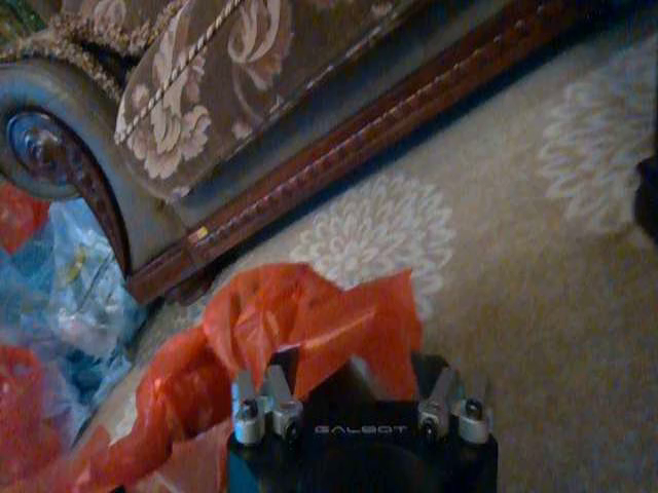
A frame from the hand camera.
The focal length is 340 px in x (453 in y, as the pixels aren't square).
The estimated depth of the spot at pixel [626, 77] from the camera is 0.604 metres.
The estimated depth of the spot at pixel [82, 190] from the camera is 0.813 metres.
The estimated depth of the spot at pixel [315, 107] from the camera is 0.731 metres.
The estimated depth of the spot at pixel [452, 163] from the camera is 0.739 metres.
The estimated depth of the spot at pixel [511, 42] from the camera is 0.656 metres.
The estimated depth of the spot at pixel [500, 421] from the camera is 0.423 metres.
